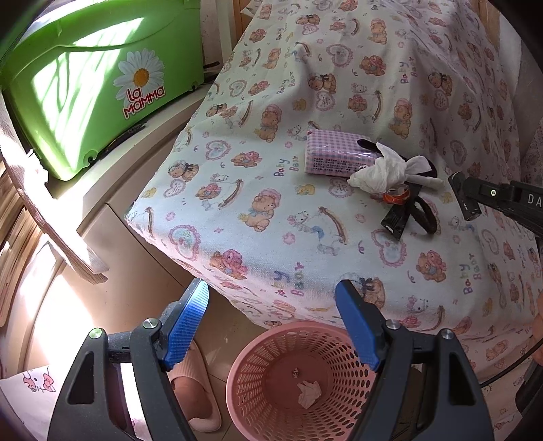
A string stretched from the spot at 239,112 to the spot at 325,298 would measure 0.230 metres.
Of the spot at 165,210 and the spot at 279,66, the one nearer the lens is the spot at 165,210.
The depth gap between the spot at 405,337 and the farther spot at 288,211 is 0.114 metres.
